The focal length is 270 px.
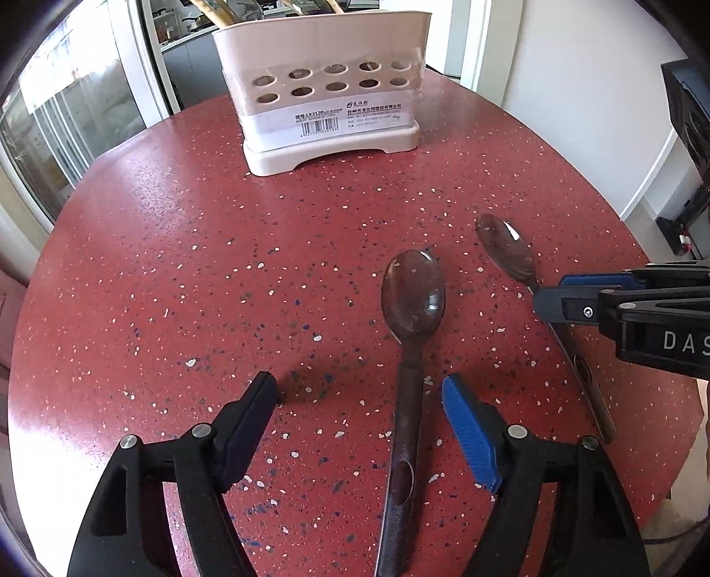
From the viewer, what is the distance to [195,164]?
0.738ft

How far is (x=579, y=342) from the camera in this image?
0.418ft

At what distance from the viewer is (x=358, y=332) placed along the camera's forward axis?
135 millimetres

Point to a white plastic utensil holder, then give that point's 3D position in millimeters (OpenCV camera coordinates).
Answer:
[328, 89], at (-21, -152, 150)

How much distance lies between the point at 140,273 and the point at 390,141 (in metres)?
0.23

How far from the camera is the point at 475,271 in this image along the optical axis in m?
0.15

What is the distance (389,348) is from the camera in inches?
5.17

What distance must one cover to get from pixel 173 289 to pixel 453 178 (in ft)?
0.73

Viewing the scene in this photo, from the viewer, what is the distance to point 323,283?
14.9cm

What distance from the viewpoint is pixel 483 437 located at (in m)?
0.07

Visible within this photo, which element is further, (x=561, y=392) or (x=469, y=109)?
(x=469, y=109)

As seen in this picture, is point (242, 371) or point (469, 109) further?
point (469, 109)

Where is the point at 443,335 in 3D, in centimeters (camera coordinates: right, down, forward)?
(4.3, 1.6, 13.4)

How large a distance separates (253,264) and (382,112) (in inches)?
6.02

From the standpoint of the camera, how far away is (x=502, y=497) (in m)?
0.05

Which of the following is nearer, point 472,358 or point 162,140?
point 472,358

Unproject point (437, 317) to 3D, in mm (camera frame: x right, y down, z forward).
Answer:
(38, 7, 126)

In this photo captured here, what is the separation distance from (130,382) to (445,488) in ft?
0.60

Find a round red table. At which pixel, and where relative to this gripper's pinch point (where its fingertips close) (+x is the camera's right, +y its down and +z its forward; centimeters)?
(177,266), offset (-12.6, -6.1, 2.9)
